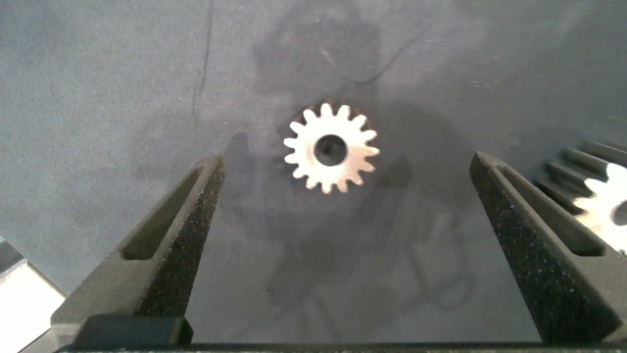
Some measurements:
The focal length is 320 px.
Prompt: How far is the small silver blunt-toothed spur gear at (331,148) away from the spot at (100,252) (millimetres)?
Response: 160

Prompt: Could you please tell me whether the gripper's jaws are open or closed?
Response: The gripper's jaws are open.

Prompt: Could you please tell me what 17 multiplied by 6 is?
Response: 102

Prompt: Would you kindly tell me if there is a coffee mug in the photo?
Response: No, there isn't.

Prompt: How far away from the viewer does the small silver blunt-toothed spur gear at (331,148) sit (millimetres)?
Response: 144

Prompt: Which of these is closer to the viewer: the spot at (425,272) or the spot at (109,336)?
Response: spot at (109,336)

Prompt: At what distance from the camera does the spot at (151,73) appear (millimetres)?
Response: 154

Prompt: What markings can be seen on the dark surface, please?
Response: Scuffs and curved scratches

